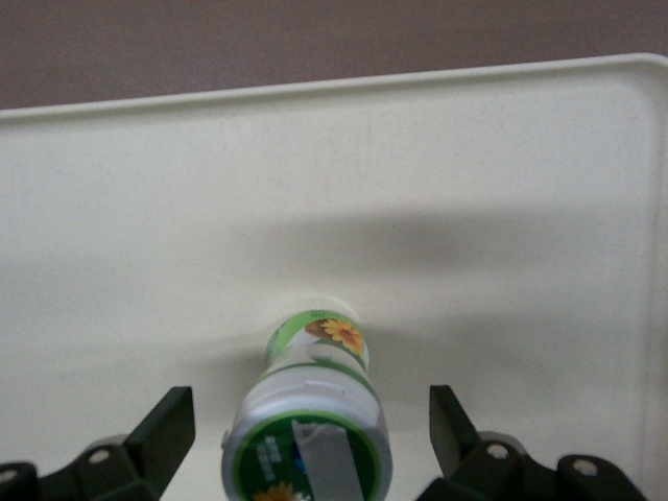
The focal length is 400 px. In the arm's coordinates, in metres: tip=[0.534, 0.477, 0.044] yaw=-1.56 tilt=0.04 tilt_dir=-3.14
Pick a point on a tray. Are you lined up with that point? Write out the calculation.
Tray: pixel (476, 209)
Where the gripper would land: (313, 389)
Gap right in the image ≈ 0.078 m
Gap up in the image ≈ 0.064 m
Image right, in the arm's axes = (cos(yaw), sin(yaw)) = (cos(-1.56), sin(-1.56)) = (0.011, -1.000)
Image up, in the arm's axes = (-sin(yaw), cos(yaw)) = (1.000, 0.011)
Move = gap right · image right + gap up · image up = 0.078 · (0.011, -1.000) + 0.064 · (1.000, 0.011) = (0.065, -0.077) m
New position = tip + move = (0.534, 0.477) + (0.065, -0.077) = (0.599, 0.400) m
Length of the move = √(0.065² + (-0.077)²) = 0.101 m
Lined up (within 0.02 m)? 0.101 ≥ 0.02, so no
